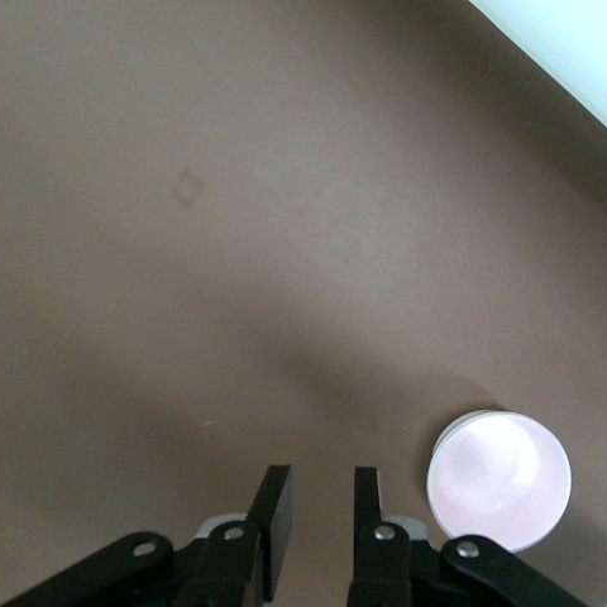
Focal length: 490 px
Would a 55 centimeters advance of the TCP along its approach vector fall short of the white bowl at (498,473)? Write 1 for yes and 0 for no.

0

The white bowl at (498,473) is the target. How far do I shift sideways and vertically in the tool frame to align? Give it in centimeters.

Right 14.2 centimeters / down 11.1 centimeters.

